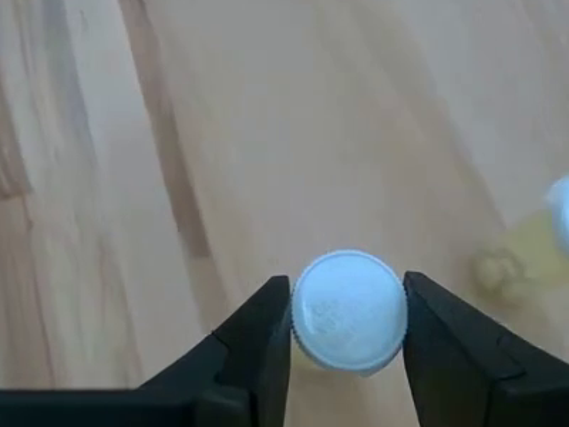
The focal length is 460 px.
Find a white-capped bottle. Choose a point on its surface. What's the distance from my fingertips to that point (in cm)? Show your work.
Where the fingertips would meet: at (339, 295), depth ≈ 10.9 cm
White-capped bottle: at (349, 310), depth ≈ 9.9 cm
Forward = object depth − fingertip depth = 9.9 − 10.9 = -1.0 cm
Right of the fingertips ≈ 0.1 cm
Down from the fingertips ≈ 0.2 cm
Straight-line distance = √(forward² + right² + down²) = √((-1.0)² + 0.1² + 0.2²) = 1.0 cm
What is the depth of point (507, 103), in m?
0.188
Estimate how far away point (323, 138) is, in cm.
18.1
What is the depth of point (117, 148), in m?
0.339
